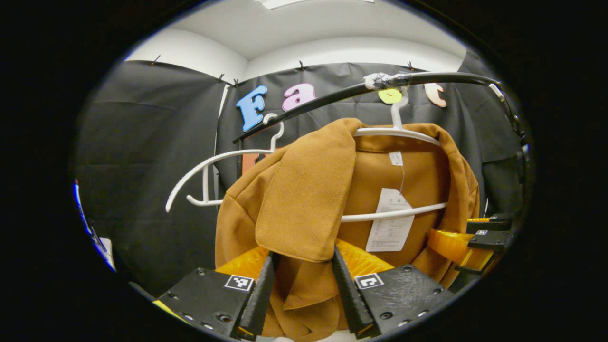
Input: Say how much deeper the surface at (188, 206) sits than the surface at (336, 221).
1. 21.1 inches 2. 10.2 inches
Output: 1
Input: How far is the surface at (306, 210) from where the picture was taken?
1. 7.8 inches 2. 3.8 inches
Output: 2
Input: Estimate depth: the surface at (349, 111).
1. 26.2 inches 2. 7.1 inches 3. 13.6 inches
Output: 1
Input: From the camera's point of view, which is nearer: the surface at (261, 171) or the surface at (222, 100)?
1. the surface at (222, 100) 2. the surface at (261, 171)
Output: 2
